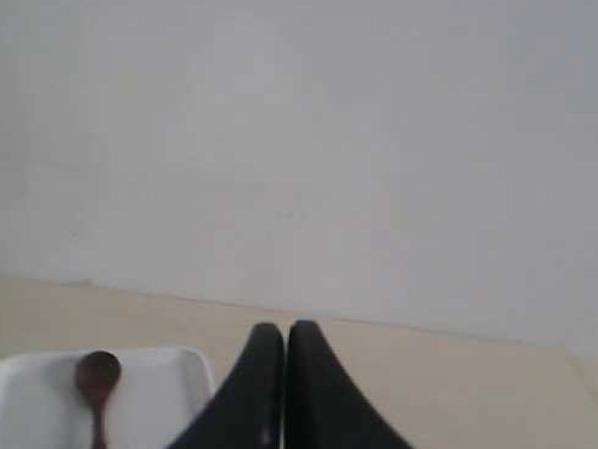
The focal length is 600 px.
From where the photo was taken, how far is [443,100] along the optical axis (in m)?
0.619

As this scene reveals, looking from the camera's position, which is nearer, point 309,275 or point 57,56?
point 57,56

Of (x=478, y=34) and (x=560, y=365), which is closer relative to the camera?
(x=478, y=34)

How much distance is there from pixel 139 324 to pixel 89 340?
0.058 meters

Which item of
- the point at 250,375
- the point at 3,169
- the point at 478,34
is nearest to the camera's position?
the point at 250,375

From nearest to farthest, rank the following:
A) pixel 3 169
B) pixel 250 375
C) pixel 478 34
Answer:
pixel 250 375
pixel 478 34
pixel 3 169

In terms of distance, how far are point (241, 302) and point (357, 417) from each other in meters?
0.652

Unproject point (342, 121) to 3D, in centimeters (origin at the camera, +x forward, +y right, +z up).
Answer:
(63.0, 4.6, 10.9)

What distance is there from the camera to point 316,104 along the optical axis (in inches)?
24.54

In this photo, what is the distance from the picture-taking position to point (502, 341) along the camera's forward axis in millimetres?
742

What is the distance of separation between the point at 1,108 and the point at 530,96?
0.551 metres

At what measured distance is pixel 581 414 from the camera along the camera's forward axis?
24.56 inches

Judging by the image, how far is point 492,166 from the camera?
25.55 inches

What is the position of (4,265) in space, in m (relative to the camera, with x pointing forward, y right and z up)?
(0.709, -0.348, -0.048)

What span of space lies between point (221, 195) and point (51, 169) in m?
0.188

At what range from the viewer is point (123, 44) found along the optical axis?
59.9 centimetres

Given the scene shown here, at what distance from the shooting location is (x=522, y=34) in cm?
59.1

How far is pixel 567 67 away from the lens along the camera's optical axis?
60.4 centimetres

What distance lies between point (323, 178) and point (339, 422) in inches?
22.93

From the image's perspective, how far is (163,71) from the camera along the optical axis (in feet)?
2.003

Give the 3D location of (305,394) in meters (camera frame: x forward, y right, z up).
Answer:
(0.090, 0.001, -0.025)

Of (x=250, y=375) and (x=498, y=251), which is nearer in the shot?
(x=250, y=375)

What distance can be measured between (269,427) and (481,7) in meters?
0.582
